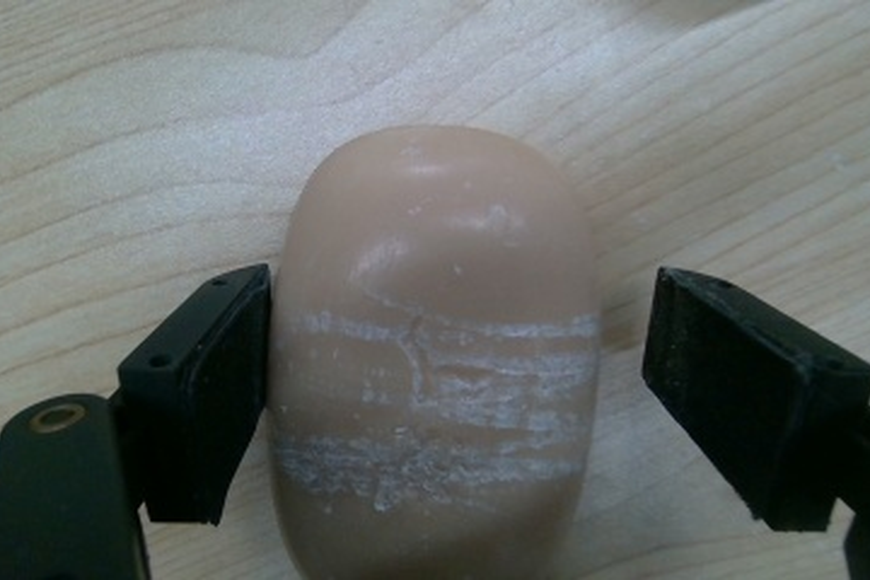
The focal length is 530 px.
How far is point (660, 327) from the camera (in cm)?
8.9
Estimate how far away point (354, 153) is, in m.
0.078
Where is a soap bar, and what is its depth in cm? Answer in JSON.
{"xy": [436, 332], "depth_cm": 7.2}
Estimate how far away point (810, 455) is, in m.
0.064
